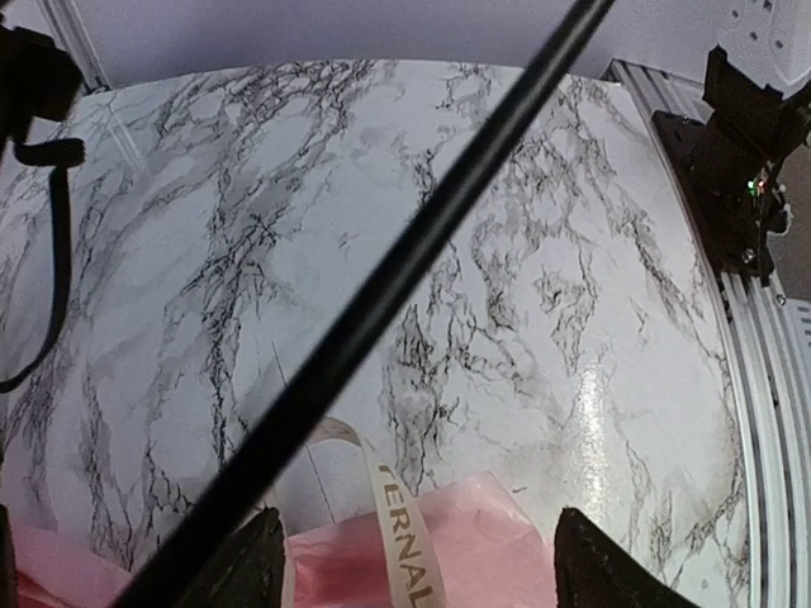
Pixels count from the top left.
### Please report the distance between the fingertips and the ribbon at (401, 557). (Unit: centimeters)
Distance is 4.1 cm.

